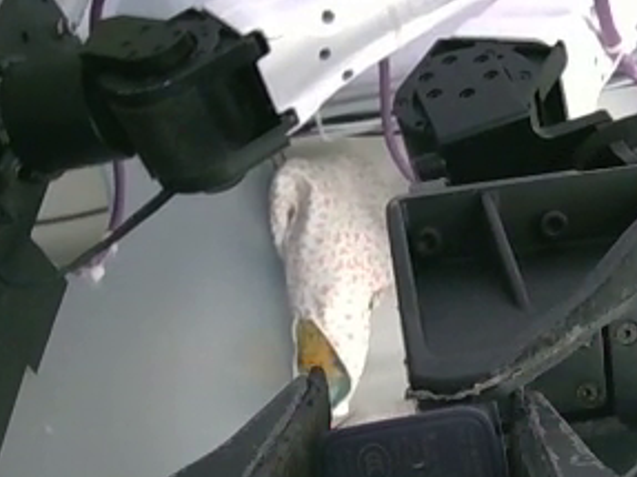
In this picture, how far from the camera is the spot at pixel (x=83, y=413)? 53.2 cm
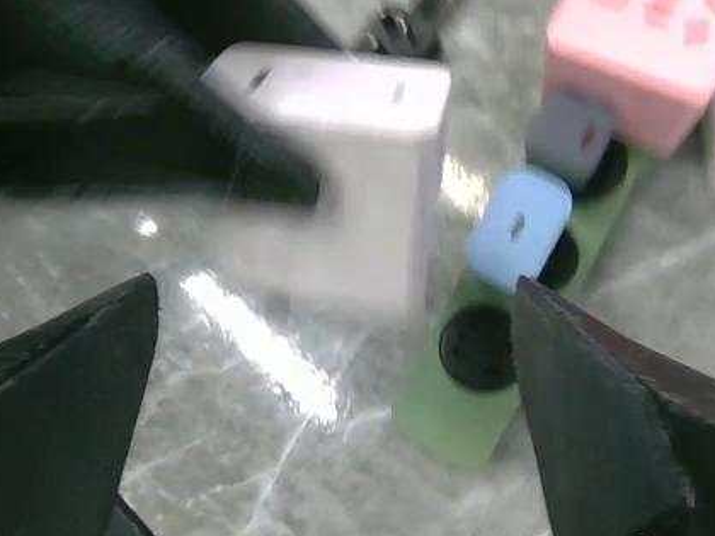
In this picture, how far from the camera is the spot at pixel (x=300, y=363)? 33.2 cm
